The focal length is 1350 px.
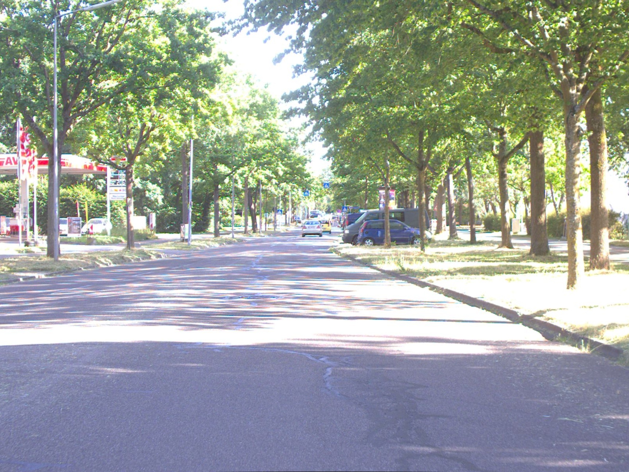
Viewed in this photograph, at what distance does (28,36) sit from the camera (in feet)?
149

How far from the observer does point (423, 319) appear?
20652 mm

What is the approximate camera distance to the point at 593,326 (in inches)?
697

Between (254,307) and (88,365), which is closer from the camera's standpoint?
(88,365)

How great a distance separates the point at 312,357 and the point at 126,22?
1529 inches

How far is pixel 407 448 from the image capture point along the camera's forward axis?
9.05 metres

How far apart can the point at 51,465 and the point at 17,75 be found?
3896 cm

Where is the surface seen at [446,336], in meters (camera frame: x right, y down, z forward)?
(1.73, 1.32, 17.70)

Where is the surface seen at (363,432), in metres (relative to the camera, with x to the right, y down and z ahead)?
(0.35, 1.39, 9.55)

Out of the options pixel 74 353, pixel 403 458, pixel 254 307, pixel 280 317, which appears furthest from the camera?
pixel 254 307

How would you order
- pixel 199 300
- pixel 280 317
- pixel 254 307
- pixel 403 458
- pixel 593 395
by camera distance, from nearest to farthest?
pixel 403 458 < pixel 593 395 < pixel 280 317 < pixel 254 307 < pixel 199 300

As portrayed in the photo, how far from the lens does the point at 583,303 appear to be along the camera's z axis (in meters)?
21.1

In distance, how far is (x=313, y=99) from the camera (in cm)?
5184

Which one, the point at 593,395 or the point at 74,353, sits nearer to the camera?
the point at 593,395

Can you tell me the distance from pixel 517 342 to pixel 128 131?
155ft

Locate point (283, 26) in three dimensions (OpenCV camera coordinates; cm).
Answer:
(-61, -406, 2621)

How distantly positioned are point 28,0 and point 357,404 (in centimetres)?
3710

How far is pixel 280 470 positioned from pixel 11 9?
4064cm

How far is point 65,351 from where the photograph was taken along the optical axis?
14.9 metres

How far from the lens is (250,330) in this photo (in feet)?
59.0

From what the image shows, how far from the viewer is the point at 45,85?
47.4m

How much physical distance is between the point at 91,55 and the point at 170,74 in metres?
3.32

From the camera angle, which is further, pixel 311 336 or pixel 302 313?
pixel 302 313
